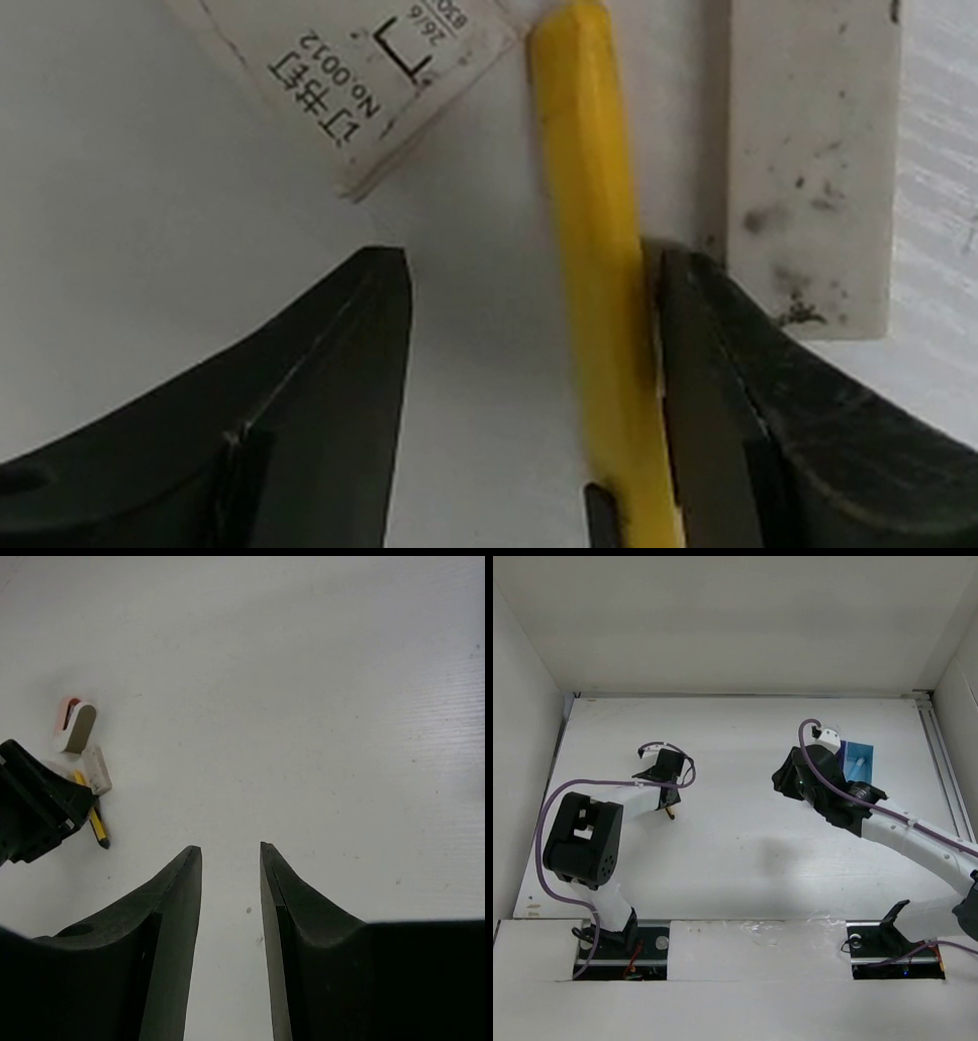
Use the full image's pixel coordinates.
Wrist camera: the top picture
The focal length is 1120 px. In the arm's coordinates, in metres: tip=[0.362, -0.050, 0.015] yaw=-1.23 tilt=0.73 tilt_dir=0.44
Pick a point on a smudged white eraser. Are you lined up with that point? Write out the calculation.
Smudged white eraser: at (819, 114)
Spot straight below the gripper: (533, 265)
Offset right in the picture ≈ 0.036 m
Offset up in the picture ≈ 0.022 m
Picture right, in the arm's axes = (cos(yaw), sin(yaw)) = (cos(-1.23), sin(-1.23)) = (0.334, -0.942)
Picture up, in the arm's axes = (-sin(yaw), cos(yaw)) = (0.942, 0.334)
Move = offset right × picture right + offset up × picture up = 0.036 × (0.334, -0.942) + 0.022 × (0.942, 0.334) = (0.033, -0.027) m
New position = tip + move = (0.362, -0.050) + (0.033, -0.027) = (0.395, -0.077) m
Length of the move = √(0.033² + (-0.027)²) = 0.043 m
Lined up (within 0.02 m)? 0.043 ≥ 0.02, so no
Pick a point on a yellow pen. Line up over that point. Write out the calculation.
Yellow pen: at (600, 339)
Spot straight below the gripper: (533, 265)
Offset right in the picture ≈ 0.010 m
Offset up in the picture ≈ -0.009 m
Picture right, in the arm's axes = (cos(yaw), sin(yaw)) = (cos(-1.23), sin(-1.23)) = (0.334, -0.942)
Picture up, in the arm's axes = (-sin(yaw), cos(yaw)) = (0.942, 0.334)
Move = offset right × picture right + offset up × picture up = 0.010 × (0.334, -0.942) + (-0.009) × (0.942, 0.334) = (-0.005, -0.012) m
New position = tip + move = (0.362, -0.050) + (-0.005, -0.012) = (0.357, -0.062) m
Length of the move = √((-0.005)² + (-0.012)²) = 0.013 m
Lined up before moving (within 0.02 m)? 0.013 < 0.02, so yes
